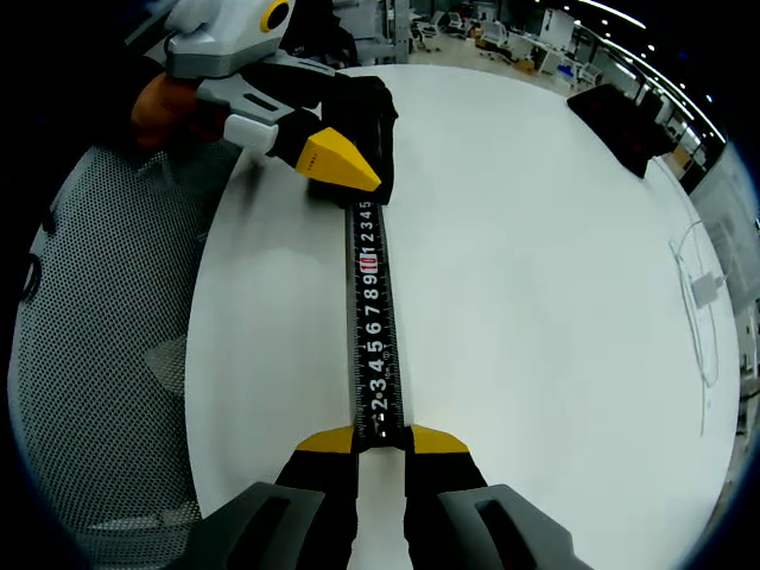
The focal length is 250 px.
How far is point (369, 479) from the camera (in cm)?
11.6
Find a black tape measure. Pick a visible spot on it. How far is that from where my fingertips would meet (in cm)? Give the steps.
Where the fingertips would meet: at (390, 417), depth: about 12.5 cm
Black tape measure: at (378, 420), depth: about 10.7 cm
Forward = object depth - fingertip depth = 10.7 - 12.5 = -1.8 cm
Right of the fingertips: about -0.6 cm
Down from the fingertips: about -0.7 cm
Total distance = sqrt(forward^2 + right^2 + down^2) = sqrt((-1.8)^2 + (-0.6)^2 + (-0.7)^2) = 2.0 cm
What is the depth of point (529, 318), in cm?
14.6
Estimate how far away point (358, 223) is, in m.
0.151
